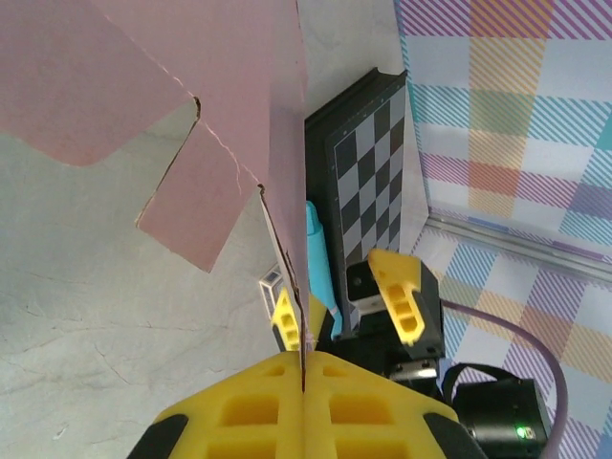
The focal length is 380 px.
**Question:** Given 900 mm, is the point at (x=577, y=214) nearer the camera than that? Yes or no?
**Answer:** Yes.

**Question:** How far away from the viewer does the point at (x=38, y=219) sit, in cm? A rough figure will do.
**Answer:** That's 21 cm.

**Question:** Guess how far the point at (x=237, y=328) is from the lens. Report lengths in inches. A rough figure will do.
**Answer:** 16 in or so.

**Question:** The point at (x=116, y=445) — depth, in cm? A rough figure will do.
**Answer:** 32 cm or so.

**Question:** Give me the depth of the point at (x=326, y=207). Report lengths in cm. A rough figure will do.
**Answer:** The camera is 41 cm from the point at (x=326, y=207).

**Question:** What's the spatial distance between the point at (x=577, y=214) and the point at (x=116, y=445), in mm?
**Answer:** About 780 mm.

